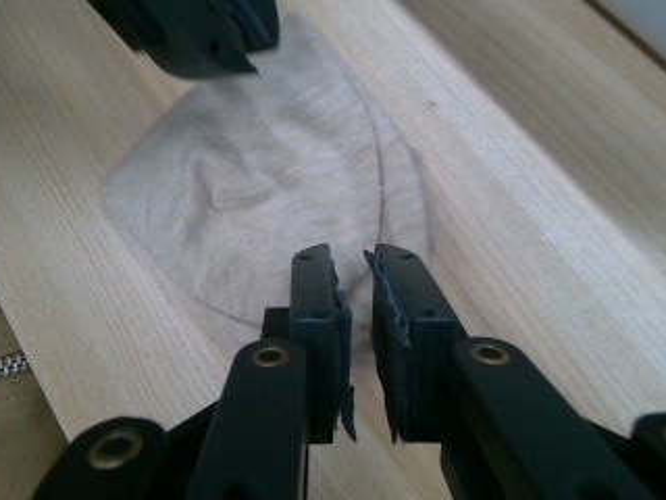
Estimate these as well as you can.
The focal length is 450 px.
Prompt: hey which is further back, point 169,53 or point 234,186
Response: point 234,186

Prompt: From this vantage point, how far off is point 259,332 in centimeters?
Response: 13.9

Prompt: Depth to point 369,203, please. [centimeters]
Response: 13.6

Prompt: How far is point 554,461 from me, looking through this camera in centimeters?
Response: 4.6

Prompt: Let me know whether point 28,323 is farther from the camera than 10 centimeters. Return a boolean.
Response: true

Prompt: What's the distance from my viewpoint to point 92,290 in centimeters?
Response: 15.1

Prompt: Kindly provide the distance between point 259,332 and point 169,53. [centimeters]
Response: 8.1

